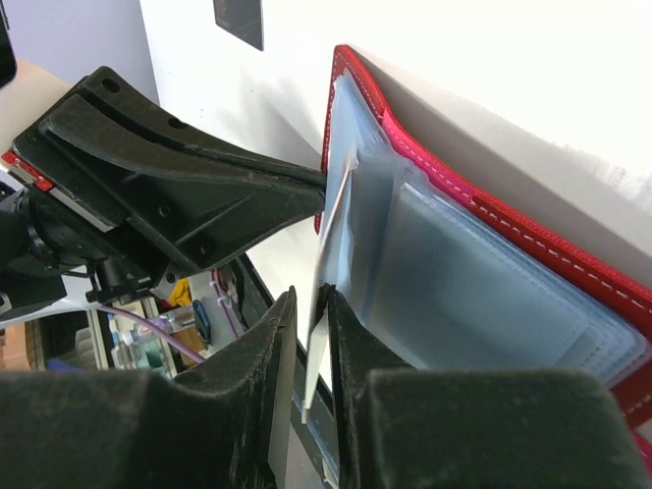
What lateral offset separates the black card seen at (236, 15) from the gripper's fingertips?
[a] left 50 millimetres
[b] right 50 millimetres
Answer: a
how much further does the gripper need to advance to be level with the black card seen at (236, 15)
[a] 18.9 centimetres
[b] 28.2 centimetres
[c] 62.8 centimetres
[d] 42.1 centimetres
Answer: a
